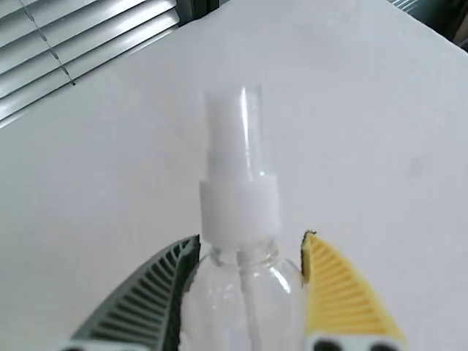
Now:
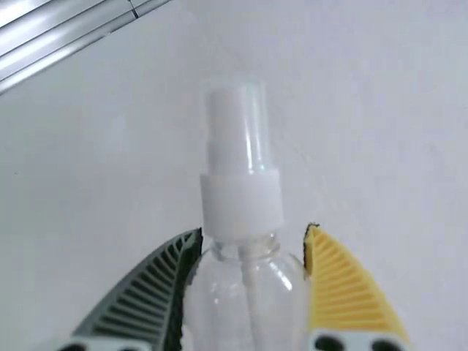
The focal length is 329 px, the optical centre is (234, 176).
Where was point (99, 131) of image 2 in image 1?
[41, 176]
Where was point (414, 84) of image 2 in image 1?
[304, 105]
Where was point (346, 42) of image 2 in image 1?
[247, 80]
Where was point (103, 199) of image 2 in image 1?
[45, 234]
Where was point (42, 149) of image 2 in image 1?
out of view
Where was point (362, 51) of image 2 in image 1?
[260, 86]
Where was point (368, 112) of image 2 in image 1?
[271, 131]
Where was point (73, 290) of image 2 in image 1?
[18, 320]
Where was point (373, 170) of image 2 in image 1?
[280, 175]
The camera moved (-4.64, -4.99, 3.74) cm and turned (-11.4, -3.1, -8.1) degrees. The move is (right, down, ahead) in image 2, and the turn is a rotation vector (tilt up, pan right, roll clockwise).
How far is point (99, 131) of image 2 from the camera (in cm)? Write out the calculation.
Same point in image 1: (41, 176)
Lens distortion: small
Corrected for the turn = (41, 176) rotated by (11.4, 3.1, 8.1) degrees = (66, 85)
Parallax in y = 85 - 131 = -46 px
Pixels from centre = 85 - 176 = -91 px
Depth = (focal length * move down - pixels from centre * move ahead) / parallax = (329 * (-4.99) - (-91) * 3.74) / (-46) = (-1641.71 - (-340.34)) / (-46) = -1301.37 / (-46) = 28.3 cm
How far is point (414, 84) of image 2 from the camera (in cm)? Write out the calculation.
Same point in image 1: (304, 105)
Lens distortion: small
Corrected for the turn = (304, 105) rotated by (11.4, 3.1, 8.1) degrees = (343, 44)
Parallax in x = 343 - 414 = -71 px
Pixels from centre = 343 - 234 = 109 px
Depth = (focal length * move right - pixels from centre * move ahead) / parallax = (329 * (-4.64) - 109 * 3.74) / (-71) = (-1526.56 - 407.66) / (-71) = -1934.22 / (-71) = 27.2 cm
